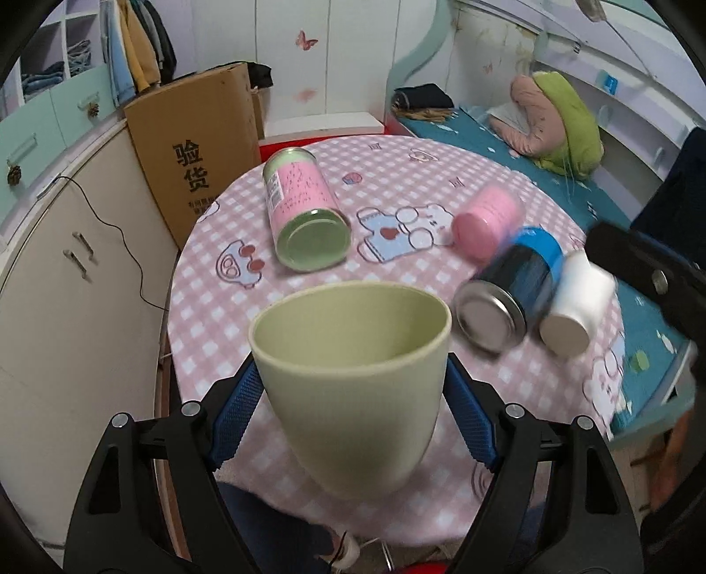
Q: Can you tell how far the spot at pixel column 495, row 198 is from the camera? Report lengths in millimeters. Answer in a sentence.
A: The spot at pixel column 495, row 198 sits 240 mm from the camera.
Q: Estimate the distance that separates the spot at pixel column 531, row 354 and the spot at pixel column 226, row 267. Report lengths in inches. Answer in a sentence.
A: The spot at pixel column 531, row 354 and the spot at pixel column 226, row 267 are 11.8 in apart.
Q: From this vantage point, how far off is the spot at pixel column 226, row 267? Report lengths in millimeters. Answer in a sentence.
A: The camera sees the spot at pixel column 226, row 267 at a depth of 249 mm.
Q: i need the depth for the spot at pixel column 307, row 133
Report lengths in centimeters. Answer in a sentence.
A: The spot at pixel column 307, row 133 lies at roughly 121.7 cm from the camera.
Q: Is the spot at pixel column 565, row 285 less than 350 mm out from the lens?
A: Yep
